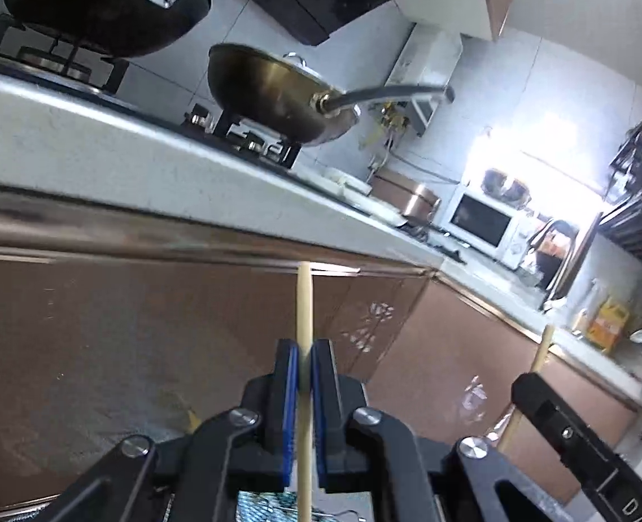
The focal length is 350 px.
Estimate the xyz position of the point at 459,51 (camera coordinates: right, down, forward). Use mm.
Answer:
(695, -1027, 1385)

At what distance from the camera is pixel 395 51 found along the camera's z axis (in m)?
1.25

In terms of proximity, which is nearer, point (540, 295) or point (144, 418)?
point (144, 418)

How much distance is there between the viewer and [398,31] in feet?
3.94

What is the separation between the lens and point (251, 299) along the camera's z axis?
330mm

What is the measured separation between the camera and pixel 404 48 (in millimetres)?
1253

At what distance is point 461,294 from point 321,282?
0.72 m

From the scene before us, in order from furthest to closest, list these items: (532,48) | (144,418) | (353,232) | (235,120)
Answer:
1. (532,48)
2. (235,120)
3. (353,232)
4. (144,418)

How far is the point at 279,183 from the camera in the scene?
0.881 ft

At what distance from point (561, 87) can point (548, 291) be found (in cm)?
104.2

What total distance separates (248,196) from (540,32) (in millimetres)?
2006

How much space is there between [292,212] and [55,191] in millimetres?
198

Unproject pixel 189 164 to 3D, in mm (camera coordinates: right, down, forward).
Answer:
(-78, -58, 191)

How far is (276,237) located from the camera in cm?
30.8

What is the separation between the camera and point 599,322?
1121 mm

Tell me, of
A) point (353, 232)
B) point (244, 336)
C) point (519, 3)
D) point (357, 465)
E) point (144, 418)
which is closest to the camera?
point (357, 465)

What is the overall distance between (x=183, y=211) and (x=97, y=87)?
31.1 cm

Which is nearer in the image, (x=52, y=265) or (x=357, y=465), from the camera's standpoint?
(x=357, y=465)

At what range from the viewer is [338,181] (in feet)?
3.87

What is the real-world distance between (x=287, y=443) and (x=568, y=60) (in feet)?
6.81

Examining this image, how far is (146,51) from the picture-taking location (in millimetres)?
342

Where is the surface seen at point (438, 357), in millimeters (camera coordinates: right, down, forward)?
(372, 305, 1023)

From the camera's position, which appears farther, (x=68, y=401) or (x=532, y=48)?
(x=532, y=48)
